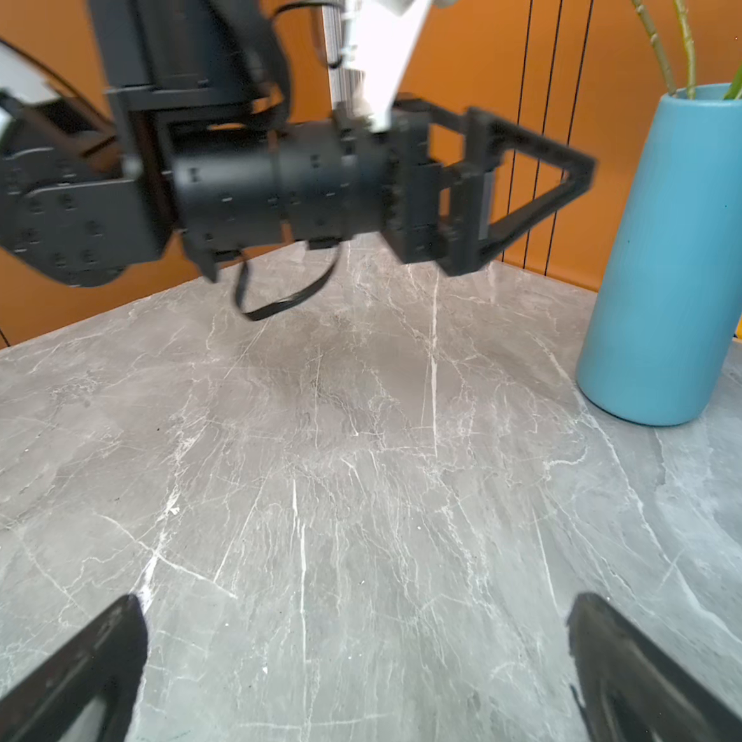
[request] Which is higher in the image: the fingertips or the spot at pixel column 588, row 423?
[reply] the spot at pixel column 588, row 423
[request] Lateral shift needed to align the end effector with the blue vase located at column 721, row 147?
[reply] right: 212 mm
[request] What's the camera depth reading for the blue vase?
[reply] roughly 244 mm
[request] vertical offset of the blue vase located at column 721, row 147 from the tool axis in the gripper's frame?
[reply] up: 84 mm
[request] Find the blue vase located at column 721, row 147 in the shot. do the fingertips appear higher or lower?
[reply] lower
